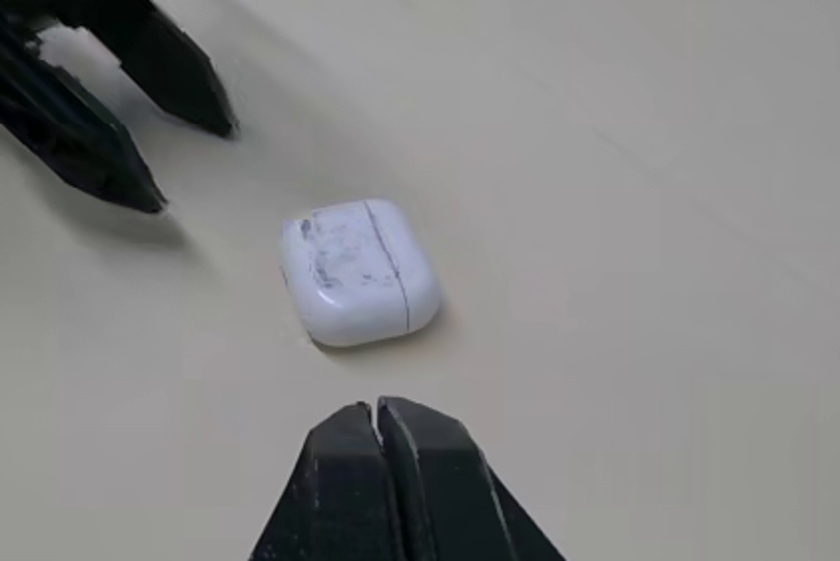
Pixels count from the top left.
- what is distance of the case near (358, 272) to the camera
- 9.4 in
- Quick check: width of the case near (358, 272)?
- 1.7 in
